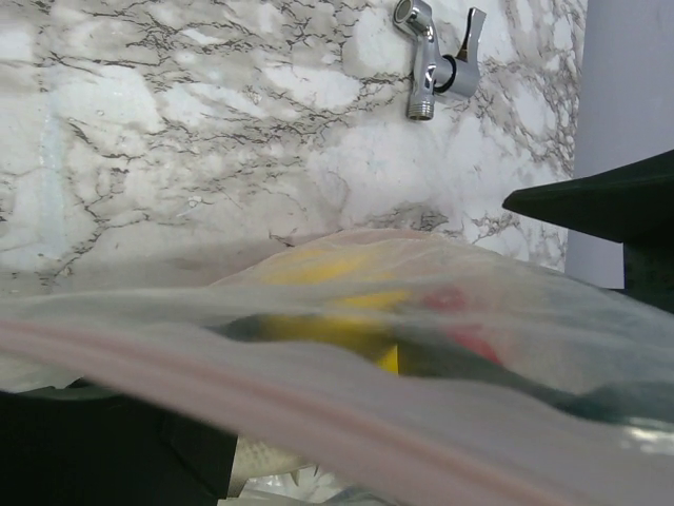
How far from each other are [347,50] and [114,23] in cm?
14.3

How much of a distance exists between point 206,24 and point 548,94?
424 millimetres

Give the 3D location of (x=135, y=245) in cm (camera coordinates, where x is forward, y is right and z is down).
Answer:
(19.8, -9.9, -0.6)

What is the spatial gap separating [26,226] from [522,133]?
17.81 inches

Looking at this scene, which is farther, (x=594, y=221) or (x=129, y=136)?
(x=594, y=221)

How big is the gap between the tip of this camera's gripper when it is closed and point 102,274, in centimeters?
11.2

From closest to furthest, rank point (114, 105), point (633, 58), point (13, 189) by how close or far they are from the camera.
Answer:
point (13, 189) → point (114, 105) → point (633, 58)

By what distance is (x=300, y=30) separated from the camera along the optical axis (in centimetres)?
24.7

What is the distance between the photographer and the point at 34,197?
0.169 meters

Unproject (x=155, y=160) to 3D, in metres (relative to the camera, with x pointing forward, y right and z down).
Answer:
(0.200, -0.090, -0.047)

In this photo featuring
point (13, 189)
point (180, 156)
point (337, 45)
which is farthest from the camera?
point (337, 45)

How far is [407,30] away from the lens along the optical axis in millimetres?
299

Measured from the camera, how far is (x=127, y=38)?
0.186 m

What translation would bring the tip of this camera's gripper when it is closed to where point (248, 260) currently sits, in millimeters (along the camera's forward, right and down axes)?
(91, -47, -17)

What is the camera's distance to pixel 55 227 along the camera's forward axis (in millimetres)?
175

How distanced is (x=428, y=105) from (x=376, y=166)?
0.203 ft

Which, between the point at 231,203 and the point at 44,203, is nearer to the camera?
the point at 44,203

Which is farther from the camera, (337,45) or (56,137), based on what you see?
(337,45)

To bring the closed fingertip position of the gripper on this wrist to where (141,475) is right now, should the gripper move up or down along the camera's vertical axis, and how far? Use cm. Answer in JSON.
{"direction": "down", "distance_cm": 1.7}

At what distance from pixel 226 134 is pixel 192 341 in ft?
0.503

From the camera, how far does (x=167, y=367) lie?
0.083m

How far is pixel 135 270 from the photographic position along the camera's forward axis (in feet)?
0.653

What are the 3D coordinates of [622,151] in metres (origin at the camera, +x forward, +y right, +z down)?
(0.540, 0.375, -0.141)

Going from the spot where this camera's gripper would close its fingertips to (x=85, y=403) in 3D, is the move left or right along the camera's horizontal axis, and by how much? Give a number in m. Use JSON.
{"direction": "left", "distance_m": 0.026}

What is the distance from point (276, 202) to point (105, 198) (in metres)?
0.093

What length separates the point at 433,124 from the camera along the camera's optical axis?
343 mm

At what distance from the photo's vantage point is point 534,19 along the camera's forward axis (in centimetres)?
44.3
